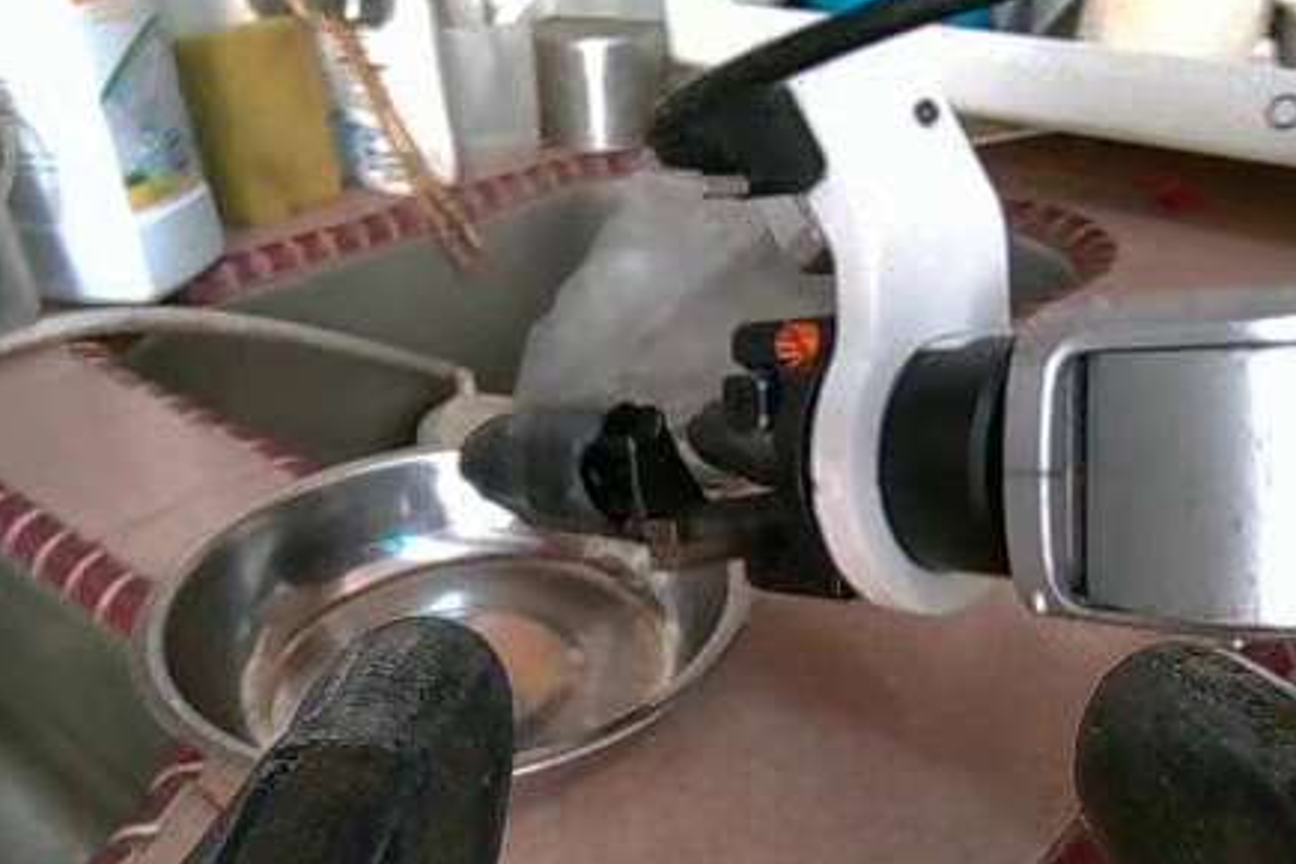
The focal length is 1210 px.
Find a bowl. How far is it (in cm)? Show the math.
Position in the image: (600, 636)
Opposite edges: (155, 596), (741, 627)
Span in the image = √((741 - 155)² + (627 - 596)²) = 587 px
Actual span ≈ 14.1 cm
Distance = focal length × actual span / span in the image = 1210 × 14.1 / 587 = 29.1 cm
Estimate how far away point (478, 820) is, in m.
0.094
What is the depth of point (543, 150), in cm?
73.4
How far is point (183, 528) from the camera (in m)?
0.374
